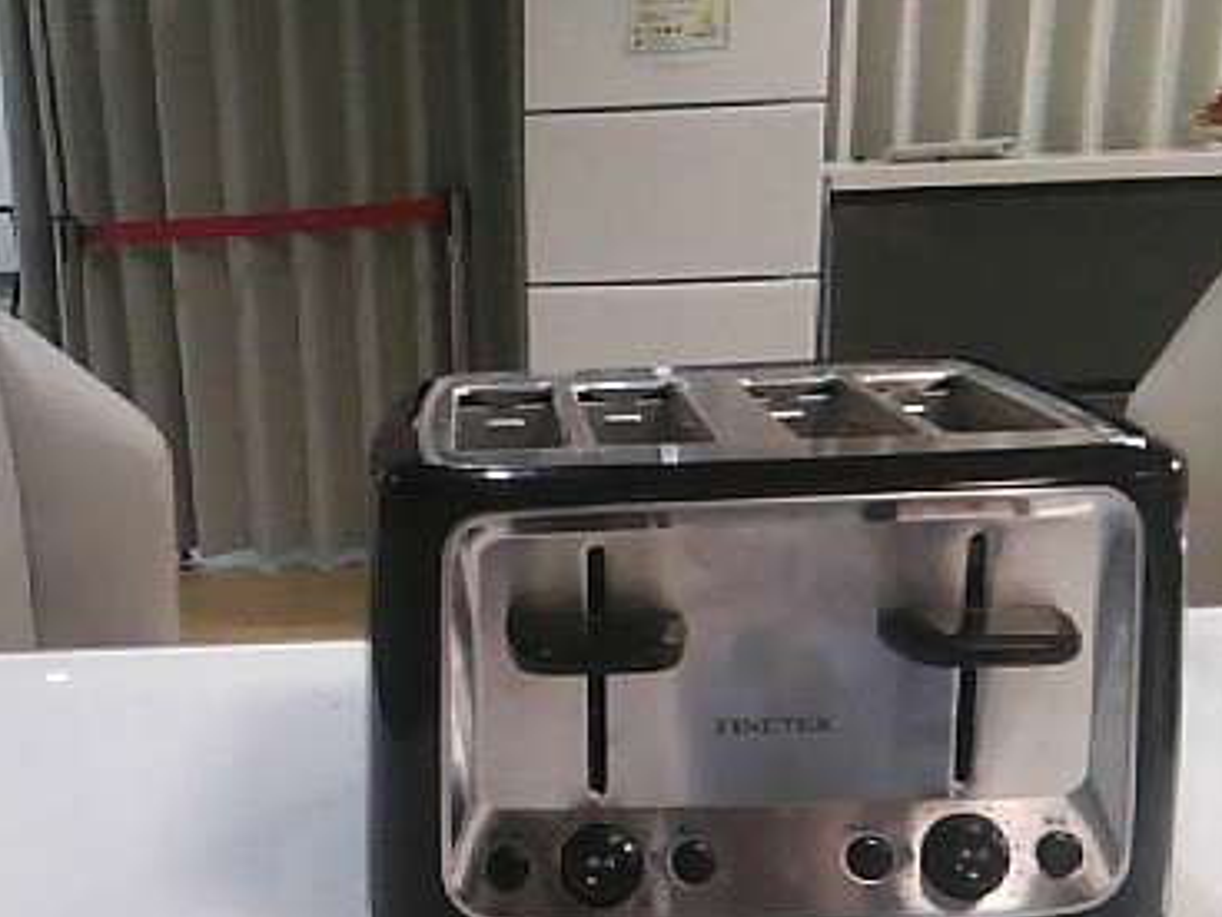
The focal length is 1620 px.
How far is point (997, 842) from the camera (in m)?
0.518
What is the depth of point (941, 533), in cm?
49.5
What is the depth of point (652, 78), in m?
3.195
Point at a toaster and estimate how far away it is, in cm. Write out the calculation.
Position in the image: (772, 666)
Edges: (373, 664), (1177, 664)
Size in the image = 1177 − 373 = 804 px
True size ≈ 24.9 cm
Depth = focal length × true size / size in the image = 1620 × 24.9 / 804 = 50.2 cm
